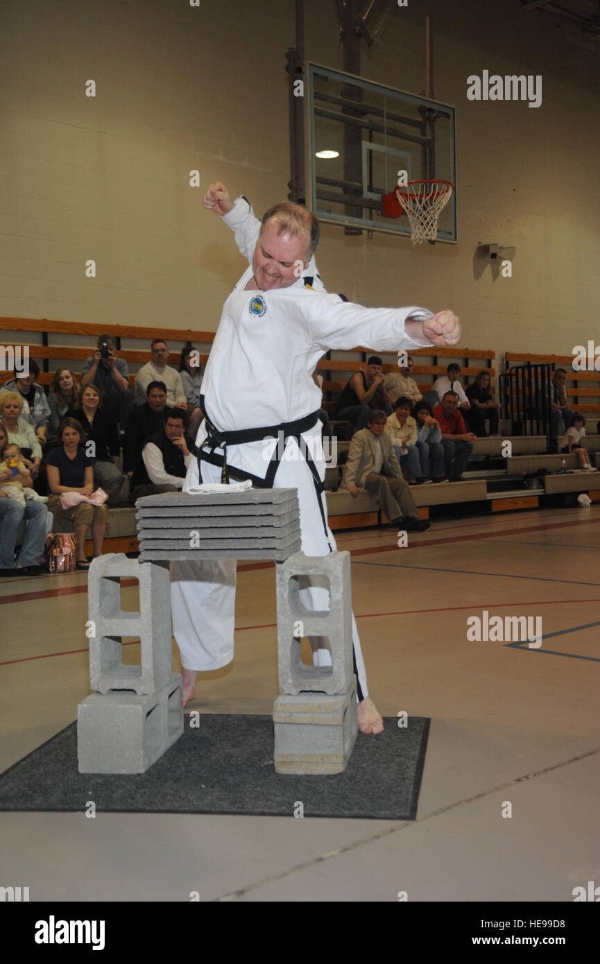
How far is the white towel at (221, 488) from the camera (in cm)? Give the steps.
Edges: (183, 490), (252, 486)
Real size ~ 20.2 cm
Apparent size = sqrt((252 - 183)**2 + (490 - 486)**2) = 69 px
Focal length ~ 860 px
Depth = focal length * real size / apparent size = 860 * 20.2 / 69 = 251.8 cm
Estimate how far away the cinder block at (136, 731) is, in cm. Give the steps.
Edges: (76, 724), (184, 724)
Real size ~ 30.2 cm
Apparent size = 184 - 76 = 108 px
Depth = focal length * real size / apparent size = 860 * 30.2 / 108 = 240.5 cm
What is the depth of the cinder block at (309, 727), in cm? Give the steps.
Edges: (314, 691), (314, 775)
Real size ~ 23.1 cm
Apparent size = 775 - 691 = 84 px
Depth = focal length * real size / apparent size = 860 * 23.1 / 84 = 236.5 cm
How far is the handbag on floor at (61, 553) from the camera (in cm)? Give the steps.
Edges: (61, 532), (61, 573)
Real size ~ 30.0 cm
Apparent size = 573 - 532 = 41 px
Depth = focal length * real size / apparent size = 860 * 30.0 / 41 = 629.3 cm
